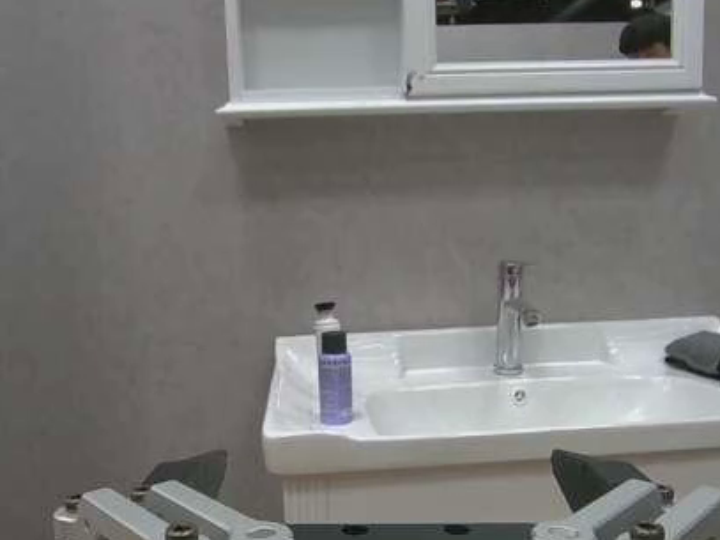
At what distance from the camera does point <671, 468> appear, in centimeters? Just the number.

80.2

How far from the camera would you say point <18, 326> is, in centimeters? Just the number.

120.7

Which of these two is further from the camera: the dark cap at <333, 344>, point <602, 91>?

point <602, 91>

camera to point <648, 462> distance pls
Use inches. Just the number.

31.4

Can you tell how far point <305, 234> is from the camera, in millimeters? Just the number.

1223

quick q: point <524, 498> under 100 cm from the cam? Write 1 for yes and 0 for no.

1

